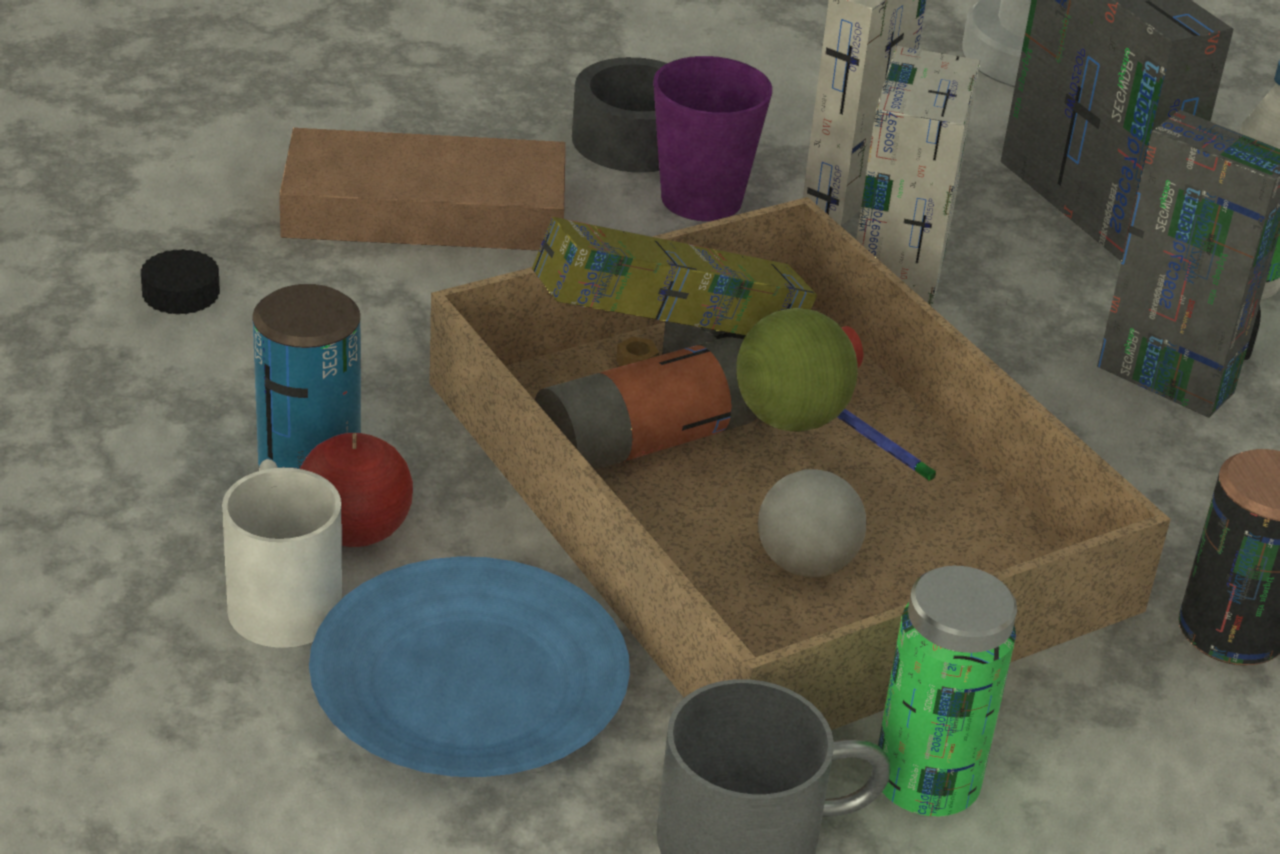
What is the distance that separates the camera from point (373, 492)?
1.391 metres

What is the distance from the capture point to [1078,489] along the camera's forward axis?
1.452m

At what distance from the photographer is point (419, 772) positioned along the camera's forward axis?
128.3 cm

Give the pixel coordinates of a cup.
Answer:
(708,141)

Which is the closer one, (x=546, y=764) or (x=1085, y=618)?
(x=546, y=764)

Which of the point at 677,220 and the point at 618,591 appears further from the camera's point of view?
the point at 677,220

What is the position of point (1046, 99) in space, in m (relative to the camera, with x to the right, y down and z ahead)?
(0.316, -0.255, 1.790)

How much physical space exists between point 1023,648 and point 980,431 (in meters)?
0.194

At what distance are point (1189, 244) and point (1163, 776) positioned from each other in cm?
40.1

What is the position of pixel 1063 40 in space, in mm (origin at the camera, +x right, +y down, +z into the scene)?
(322, -294, 1753)

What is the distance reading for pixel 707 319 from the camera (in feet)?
4.965

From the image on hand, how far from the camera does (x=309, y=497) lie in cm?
136.6

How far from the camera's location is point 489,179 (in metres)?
1.715

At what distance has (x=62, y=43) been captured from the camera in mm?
1912

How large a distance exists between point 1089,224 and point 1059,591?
490 millimetres

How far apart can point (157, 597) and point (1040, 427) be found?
56.2 centimetres

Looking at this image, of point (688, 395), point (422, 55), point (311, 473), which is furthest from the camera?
point (422, 55)

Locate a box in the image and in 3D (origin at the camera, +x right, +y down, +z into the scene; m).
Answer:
[1106, 100], at (0.349, -0.245, 1.725)

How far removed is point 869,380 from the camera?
160.6 cm
